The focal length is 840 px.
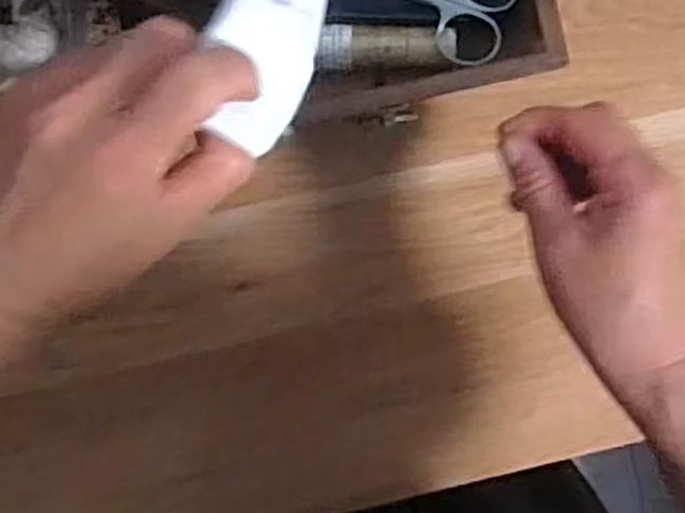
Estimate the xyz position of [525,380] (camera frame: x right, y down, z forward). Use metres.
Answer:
(0.114, 0.075, 0.530)

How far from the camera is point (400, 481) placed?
0.542 metres

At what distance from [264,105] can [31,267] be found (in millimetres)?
91

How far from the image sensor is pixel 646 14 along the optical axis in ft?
1.567

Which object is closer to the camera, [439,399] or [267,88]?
[267,88]

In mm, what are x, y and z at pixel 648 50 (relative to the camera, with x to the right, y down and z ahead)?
(186, -124, 482)

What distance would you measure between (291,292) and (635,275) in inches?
9.61

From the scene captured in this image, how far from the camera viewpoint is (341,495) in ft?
1.781

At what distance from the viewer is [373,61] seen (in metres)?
0.381

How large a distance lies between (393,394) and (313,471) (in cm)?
6.5

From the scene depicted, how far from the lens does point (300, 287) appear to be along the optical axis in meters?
0.517

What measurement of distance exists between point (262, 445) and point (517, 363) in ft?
0.523

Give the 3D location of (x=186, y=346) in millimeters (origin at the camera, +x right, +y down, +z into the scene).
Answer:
(-86, 48, 512)

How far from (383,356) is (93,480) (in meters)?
0.181

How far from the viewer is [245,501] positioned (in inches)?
21.34

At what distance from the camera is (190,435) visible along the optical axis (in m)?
0.530

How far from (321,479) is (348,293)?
0.113m

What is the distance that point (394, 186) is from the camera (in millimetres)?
504

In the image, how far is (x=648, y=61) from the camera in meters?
0.483
